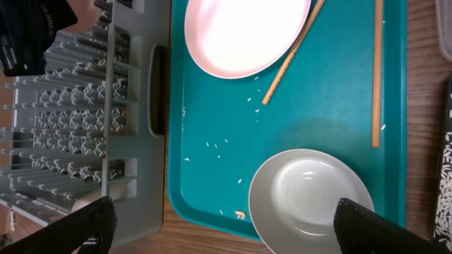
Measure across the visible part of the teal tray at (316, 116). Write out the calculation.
Real span ≈ 30.1 cm
Edge pixels: (169, 119), (405, 119)
Apparent span = 405 - 169 = 236 px
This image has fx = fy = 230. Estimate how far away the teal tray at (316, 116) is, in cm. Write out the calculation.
Depth = focal length × real span / apparent span = 230 × 30.1 / 236 = 29.3 cm
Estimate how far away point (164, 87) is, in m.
0.399
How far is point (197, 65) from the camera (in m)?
0.362
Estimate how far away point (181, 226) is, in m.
0.371
